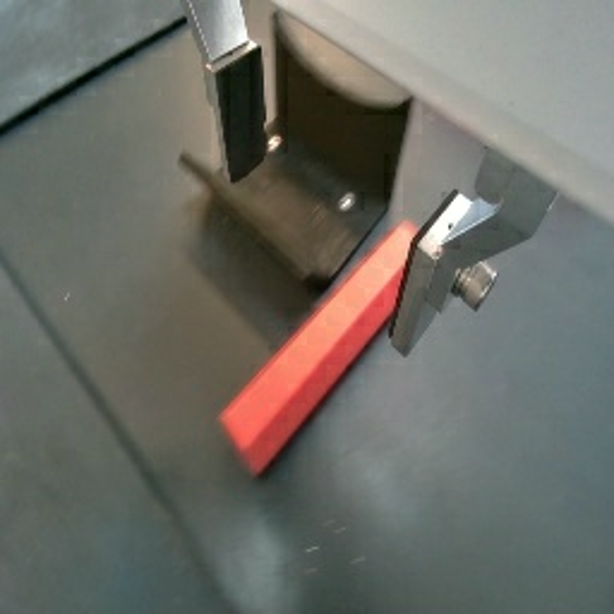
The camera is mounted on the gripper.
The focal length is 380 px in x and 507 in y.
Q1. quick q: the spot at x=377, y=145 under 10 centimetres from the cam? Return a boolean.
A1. False

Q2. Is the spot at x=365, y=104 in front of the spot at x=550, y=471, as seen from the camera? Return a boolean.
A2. False

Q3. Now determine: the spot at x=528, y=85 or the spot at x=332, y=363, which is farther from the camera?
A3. Looking at the spot at x=528, y=85 and the spot at x=332, y=363, the one further back is the spot at x=332, y=363.

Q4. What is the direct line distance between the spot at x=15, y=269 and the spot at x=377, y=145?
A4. As the crow flies, the spot at x=15, y=269 to the spot at x=377, y=145 is 26.8 centimetres.

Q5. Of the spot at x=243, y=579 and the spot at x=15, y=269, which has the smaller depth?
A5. Of the spot at x=243, y=579 and the spot at x=15, y=269, nearest the camera position is the spot at x=243, y=579.

